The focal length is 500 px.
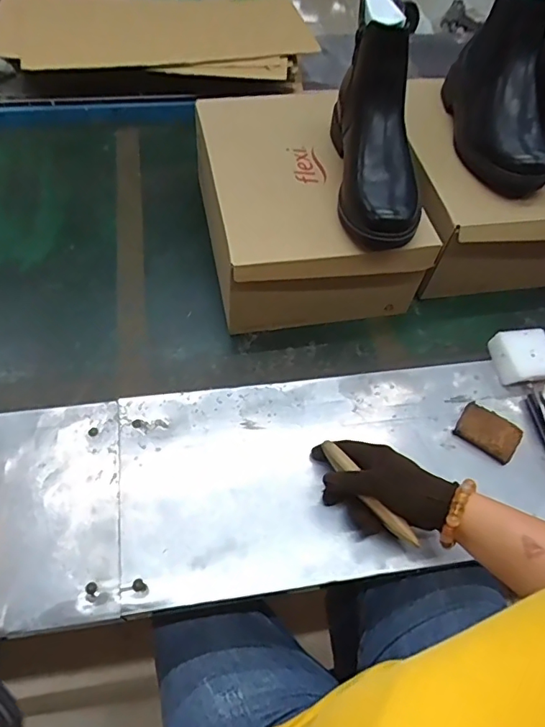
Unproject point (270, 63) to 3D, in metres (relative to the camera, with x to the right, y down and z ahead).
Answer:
(-0.004, -0.525, 0.881)

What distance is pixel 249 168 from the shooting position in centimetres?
67.5

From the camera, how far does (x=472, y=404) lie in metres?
0.599

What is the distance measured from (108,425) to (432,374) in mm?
399

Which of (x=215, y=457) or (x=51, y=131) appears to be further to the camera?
(x=51, y=131)

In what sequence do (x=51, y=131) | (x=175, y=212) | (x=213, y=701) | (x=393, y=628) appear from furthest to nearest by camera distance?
(x=51, y=131) > (x=175, y=212) > (x=393, y=628) > (x=213, y=701)

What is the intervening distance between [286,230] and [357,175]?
118 mm

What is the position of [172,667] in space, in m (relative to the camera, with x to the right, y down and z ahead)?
(-0.108, 0.329, 0.533)

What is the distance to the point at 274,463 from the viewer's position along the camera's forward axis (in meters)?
0.553

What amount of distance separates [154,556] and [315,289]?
353mm

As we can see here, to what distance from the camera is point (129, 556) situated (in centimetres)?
49.4

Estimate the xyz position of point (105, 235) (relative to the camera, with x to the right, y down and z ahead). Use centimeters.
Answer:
(-25.1, -19.2, 74.3)

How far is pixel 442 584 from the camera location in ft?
1.795

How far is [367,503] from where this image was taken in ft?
1.645

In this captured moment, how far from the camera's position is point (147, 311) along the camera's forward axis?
2.250 ft

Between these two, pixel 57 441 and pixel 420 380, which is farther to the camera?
pixel 420 380

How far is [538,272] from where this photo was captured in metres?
0.728

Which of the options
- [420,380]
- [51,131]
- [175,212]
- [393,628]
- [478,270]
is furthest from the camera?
[51,131]

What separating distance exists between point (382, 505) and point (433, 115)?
0.569 metres

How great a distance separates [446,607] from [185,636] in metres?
0.285

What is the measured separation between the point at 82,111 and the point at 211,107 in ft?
1.138

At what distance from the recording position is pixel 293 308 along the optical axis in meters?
0.647
